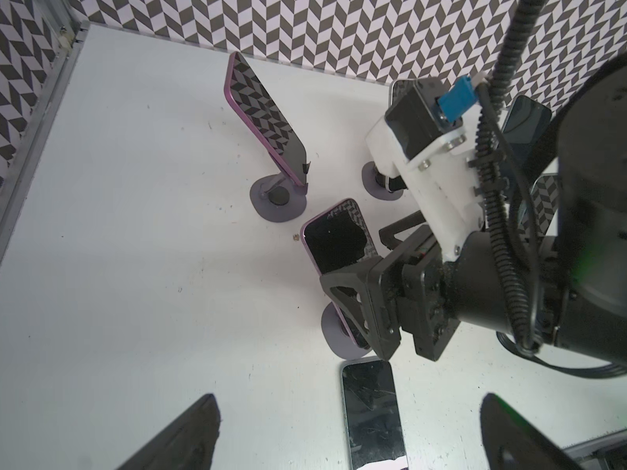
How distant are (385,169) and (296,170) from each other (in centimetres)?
22.5

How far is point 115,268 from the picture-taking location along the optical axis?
0.350 meters

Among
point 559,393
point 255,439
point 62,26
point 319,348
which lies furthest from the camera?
point 62,26

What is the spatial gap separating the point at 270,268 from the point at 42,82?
0.440 metres

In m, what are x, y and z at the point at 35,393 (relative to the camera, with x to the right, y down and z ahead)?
(-0.279, 0.150, 0.286)

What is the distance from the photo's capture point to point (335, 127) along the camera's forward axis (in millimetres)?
528

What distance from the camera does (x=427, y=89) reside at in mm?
143

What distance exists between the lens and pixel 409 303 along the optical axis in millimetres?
146

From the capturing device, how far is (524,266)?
119 millimetres

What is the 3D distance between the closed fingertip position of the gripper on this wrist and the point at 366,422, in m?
0.278

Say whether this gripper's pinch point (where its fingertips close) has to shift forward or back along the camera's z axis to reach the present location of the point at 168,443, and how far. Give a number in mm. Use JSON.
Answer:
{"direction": "back", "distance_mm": 21}

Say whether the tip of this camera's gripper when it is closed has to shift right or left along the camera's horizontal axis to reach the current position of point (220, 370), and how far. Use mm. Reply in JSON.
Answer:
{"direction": "left", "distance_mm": 118}

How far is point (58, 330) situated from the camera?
313 millimetres

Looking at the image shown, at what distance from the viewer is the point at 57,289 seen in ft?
1.086

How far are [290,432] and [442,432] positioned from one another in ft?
0.654

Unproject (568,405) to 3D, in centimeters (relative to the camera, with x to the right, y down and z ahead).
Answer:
(39.9, 25.1, 36.0)

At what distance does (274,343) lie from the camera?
33.6 centimetres

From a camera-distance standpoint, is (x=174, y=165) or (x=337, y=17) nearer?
(x=174, y=165)

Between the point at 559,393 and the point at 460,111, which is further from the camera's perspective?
the point at 559,393

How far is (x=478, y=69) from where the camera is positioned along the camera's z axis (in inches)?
24.55

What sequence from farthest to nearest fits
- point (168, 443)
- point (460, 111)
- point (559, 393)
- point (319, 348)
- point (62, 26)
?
point (62, 26)
point (559, 393)
point (319, 348)
point (460, 111)
point (168, 443)

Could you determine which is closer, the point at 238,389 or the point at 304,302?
the point at 238,389

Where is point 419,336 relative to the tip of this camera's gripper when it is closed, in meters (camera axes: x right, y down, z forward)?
(0.054, 0.001, 0.059)

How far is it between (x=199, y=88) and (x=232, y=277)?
1.109 feet

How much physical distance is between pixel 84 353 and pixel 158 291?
0.089 meters

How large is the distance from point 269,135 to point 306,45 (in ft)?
1.172

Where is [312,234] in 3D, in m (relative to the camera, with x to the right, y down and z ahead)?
(0.001, 0.001, 0.265)
